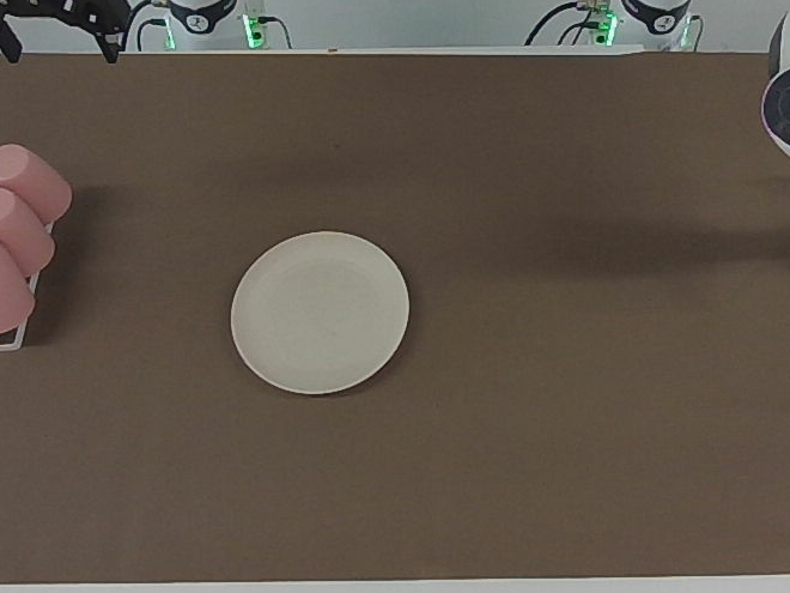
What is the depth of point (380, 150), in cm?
112.6
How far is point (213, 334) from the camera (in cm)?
94.3
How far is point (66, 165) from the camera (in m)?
1.10
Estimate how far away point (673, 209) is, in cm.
107.1
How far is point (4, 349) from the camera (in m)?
0.92
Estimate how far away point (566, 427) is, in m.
0.88
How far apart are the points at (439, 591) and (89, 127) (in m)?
0.84
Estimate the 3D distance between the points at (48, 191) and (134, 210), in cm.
13.3
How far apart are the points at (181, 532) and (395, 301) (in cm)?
36.0
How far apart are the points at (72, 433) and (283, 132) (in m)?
0.51
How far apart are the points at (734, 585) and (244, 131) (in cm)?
87.9
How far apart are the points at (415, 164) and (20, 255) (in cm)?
53.6
